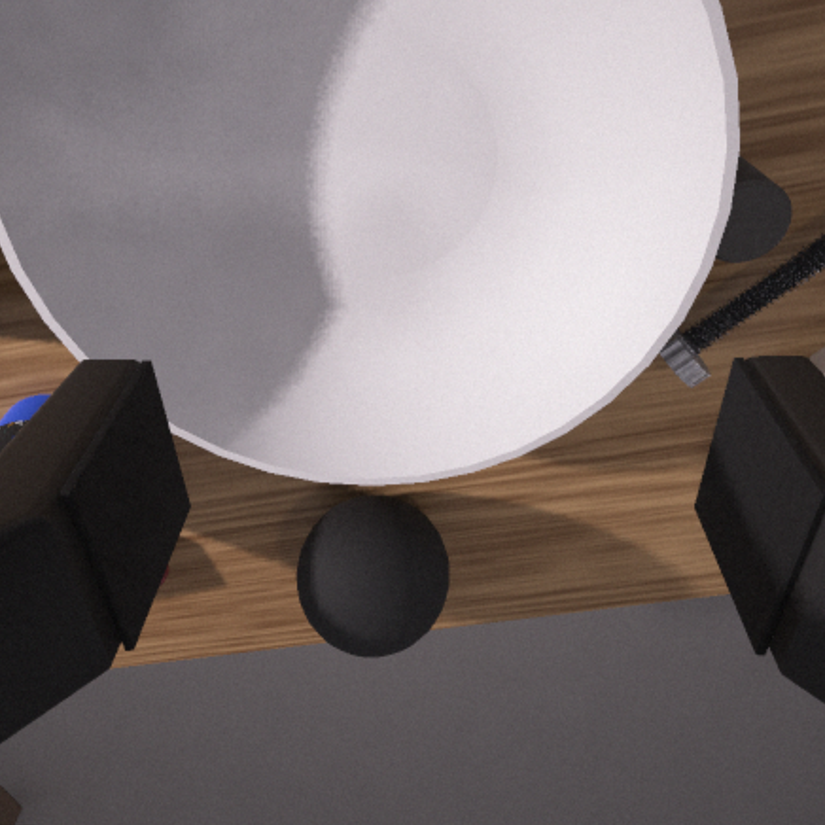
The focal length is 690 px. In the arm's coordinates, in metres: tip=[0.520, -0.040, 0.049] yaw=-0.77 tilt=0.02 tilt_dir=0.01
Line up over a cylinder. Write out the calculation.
Cylinder: at (754, 216)
Spot straight below the gripper: (430, 132)
Gap right in the image ≈ 0.087 m
Gap up in the image ≈ -0.018 m
Image right, in the arm's axes = (cos(yaw), sin(yaw)) = (cos(-0.77), sin(-0.77)) = (0.718, -0.696)
Image up, in the arm's axes = (-sin(yaw), cos(yaw)) = (0.696, 0.718)
Move = gap right × image right + gap up × image up = 0.087 × (0.718, -0.696) + (-0.018) × (0.696, 0.718) = (0.050, -0.073) m
Target = tip + move = (0.520, -0.040) + (0.050, -0.073) = (0.570, -0.113) m
Length of the move = √(0.050² + (-0.073)²) = 0.088 m
Lined up to begin with (within 0.02 m)? 0.088 ≥ 0.02, so no
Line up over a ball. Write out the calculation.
Ball: at (373, 576)
Spot straight below the gripper: (430, 132)
Gap right in the image ≈ -0.020 m
Gap up in the image ≈ -0.137 m
Image right, in the arm's axes = (cos(yaw), sin(yaw)) = (cos(-0.77), sin(-0.77)) = (0.718, -0.696)
Image up, in the arm's axes = (-sin(yaw), cos(yaw)) = (0.696, 0.718)
Move = gap right × image right + gap up × image up = -0.020 × (0.718, -0.696) + (-0.137) × (0.696, 0.718) = (-0.110, -0.084) m
Target = tip + move = (0.520, -0.040) + (-0.110, -0.084) = (0.410, -0.124) m
Length of the move = √((-0.110)² + (-0.084)²) = 0.138 m
Lined up to begin with (within 0.02 m)? 0.138 ≥ 0.02, so no
